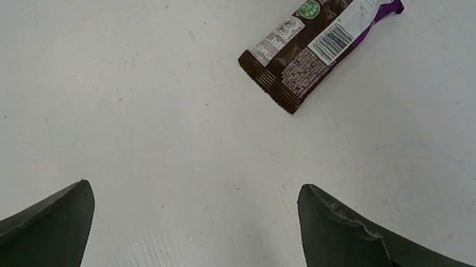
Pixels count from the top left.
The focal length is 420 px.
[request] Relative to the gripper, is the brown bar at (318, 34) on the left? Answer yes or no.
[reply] no
